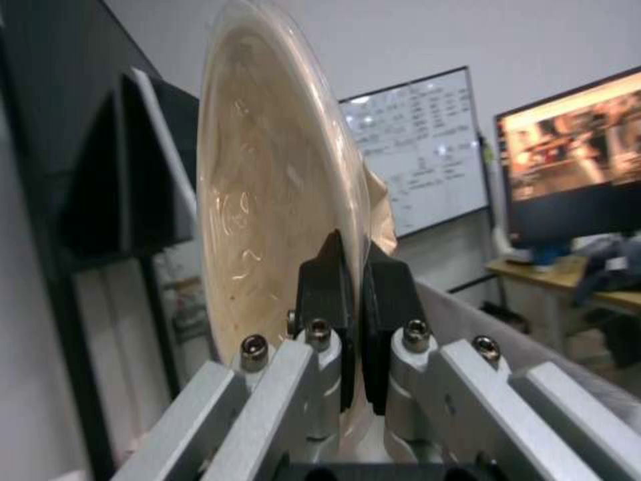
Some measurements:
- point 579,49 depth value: 2.76 metres
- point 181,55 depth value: 2.34 metres
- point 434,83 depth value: 2.52 metres
